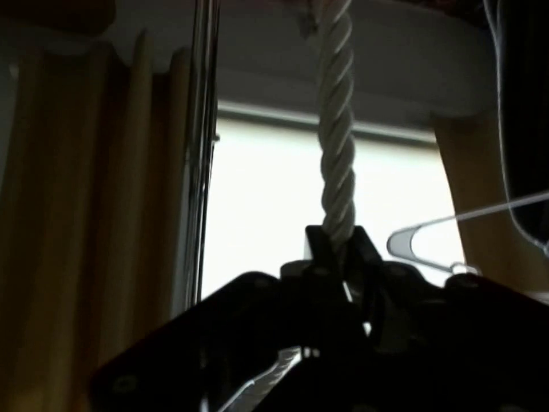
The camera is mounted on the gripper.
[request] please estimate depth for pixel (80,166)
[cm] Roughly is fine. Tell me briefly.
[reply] 110 centimetres, roughly.
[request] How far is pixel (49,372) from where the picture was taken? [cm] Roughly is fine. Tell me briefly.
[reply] It's about 97 centimetres away.
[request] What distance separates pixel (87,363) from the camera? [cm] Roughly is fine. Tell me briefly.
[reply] 100 centimetres or so.
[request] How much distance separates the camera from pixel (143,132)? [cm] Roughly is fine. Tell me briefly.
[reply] The camera is 113 centimetres from pixel (143,132).
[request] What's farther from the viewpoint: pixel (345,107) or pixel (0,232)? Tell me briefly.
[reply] Probably pixel (0,232).
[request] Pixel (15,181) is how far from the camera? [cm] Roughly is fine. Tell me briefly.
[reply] It's about 106 centimetres away.
